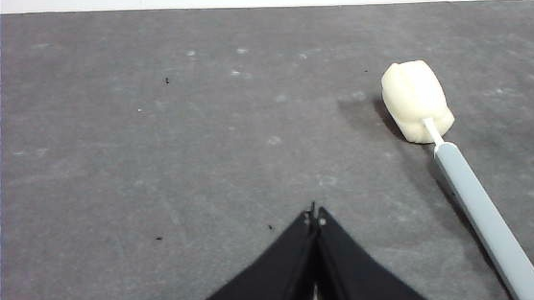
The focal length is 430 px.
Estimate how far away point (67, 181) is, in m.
0.33
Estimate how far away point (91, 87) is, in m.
0.46
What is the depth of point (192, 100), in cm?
45.0
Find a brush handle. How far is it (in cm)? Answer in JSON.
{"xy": [523, 282], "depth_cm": 25.7}
